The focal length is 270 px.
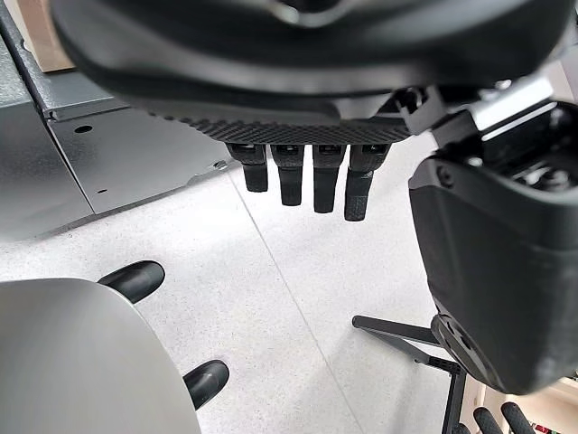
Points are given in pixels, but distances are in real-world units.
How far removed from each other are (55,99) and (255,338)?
0.550m

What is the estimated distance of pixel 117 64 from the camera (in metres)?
0.047

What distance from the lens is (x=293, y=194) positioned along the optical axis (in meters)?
0.170

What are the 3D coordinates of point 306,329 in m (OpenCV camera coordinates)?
(0.010, 0.253, 0.676)

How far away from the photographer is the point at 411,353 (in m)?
0.787

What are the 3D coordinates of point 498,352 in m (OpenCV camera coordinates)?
(0.048, 0.030, 0.066)

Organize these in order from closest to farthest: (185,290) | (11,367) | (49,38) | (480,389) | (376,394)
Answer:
(11,367) < (49,38) < (480,389) < (185,290) < (376,394)

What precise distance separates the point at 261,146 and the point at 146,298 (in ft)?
1.691

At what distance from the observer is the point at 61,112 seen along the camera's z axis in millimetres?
178

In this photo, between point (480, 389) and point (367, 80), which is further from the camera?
point (480, 389)

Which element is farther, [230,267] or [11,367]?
[230,267]

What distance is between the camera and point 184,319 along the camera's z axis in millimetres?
547

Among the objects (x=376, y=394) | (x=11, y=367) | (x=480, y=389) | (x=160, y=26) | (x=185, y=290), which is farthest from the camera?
(x=376, y=394)

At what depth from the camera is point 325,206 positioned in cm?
17.8

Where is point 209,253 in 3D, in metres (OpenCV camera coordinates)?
(-0.201, 0.057, 0.589)

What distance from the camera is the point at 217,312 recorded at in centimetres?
58.0

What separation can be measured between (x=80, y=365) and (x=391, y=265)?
2.700ft

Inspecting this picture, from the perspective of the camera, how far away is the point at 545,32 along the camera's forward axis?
0.131ft

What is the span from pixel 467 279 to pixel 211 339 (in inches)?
23.38

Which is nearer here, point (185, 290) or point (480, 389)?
point (480, 389)

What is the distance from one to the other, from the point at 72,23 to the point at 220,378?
61.3 cm

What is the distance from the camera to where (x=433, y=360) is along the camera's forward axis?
2.403 ft

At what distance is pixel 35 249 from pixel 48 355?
44.8 centimetres
